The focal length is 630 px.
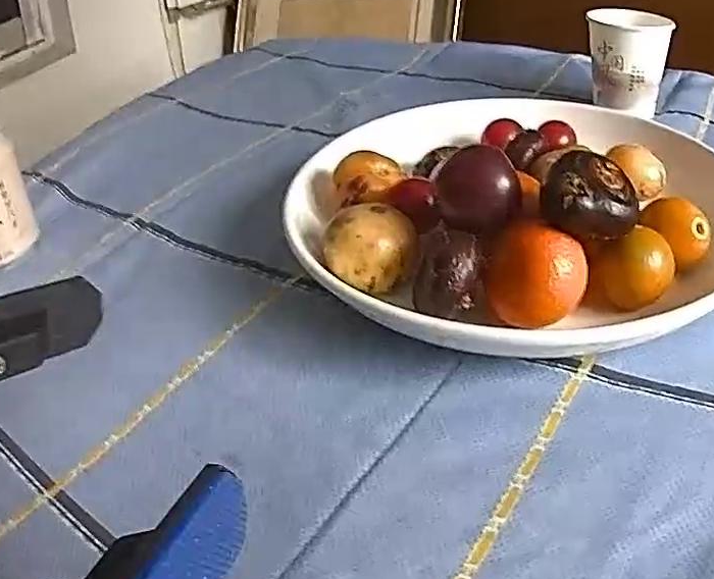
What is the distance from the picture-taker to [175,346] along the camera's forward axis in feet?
0.99

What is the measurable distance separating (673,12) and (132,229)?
1143mm

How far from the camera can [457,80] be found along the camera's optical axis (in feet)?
1.90

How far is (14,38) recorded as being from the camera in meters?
1.26

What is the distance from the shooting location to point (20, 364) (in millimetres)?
130

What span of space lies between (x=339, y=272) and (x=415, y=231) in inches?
1.62

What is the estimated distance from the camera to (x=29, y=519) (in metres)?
0.22

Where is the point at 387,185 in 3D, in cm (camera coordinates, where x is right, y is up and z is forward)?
(1.5, 5.5, 32.9)

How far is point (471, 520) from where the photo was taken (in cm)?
20.3

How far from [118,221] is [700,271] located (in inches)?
14.49

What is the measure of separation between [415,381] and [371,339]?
0.04 meters

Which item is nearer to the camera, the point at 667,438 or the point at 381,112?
the point at 667,438

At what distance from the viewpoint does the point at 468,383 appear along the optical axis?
0.26 m

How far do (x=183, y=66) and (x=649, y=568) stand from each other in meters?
1.68

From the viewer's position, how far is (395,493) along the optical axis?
0.22 meters

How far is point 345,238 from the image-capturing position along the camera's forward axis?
284mm

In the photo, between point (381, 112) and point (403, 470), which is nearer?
point (403, 470)

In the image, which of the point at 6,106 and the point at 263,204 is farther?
the point at 6,106

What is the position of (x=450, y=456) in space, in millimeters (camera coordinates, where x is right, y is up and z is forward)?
(33, -62, 227)

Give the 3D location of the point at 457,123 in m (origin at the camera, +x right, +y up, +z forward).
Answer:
(0.066, 0.113, 0.412)

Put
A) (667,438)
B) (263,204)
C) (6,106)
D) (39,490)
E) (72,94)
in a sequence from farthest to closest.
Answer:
(72,94), (6,106), (263,204), (39,490), (667,438)

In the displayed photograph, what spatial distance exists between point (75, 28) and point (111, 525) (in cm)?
141.4

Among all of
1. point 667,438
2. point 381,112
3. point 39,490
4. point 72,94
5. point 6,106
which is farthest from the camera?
point 72,94
